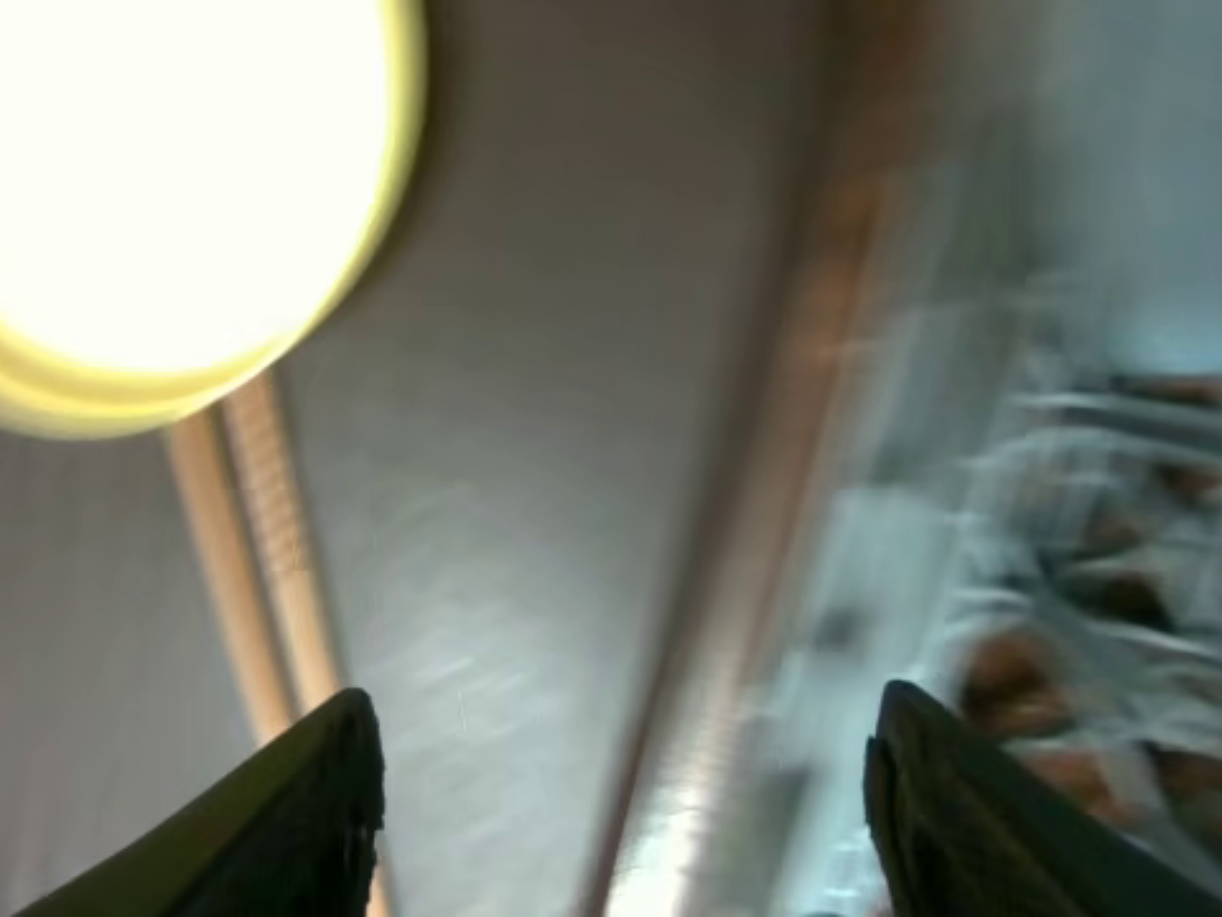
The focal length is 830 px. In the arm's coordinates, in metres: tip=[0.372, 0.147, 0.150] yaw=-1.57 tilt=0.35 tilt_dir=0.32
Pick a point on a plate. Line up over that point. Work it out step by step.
Plate: at (113, 177)
Where the gripper would land: (673, 520)
Gap right in the image ≈ -0.174 m
Gap up in the image ≈ 0.105 m
Image right, in the arm's axes = (cos(yaw), sin(yaw)) = (cos(-1.57), sin(-1.57)) = (0.001, -1.000)
Image up, in the arm's axes = (-sin(yaw), cos(yaw)) = (1.000, 0.001)
Move = gap right × image right + gap up × image up = -0.174 × (0.001, -1.000) + 0.105 × (1.000, 0.001) = (0.105, 0.174) m
Goal = tip + move = (0.372, 0.147) + (0.105, 0.174) = (0.477, 0.321) m
Length of the move = √(0.105² + 0.174²) = 0.203 m
Lined up already (within 0.02 m)? 0.203 ≥ 0.02, so no
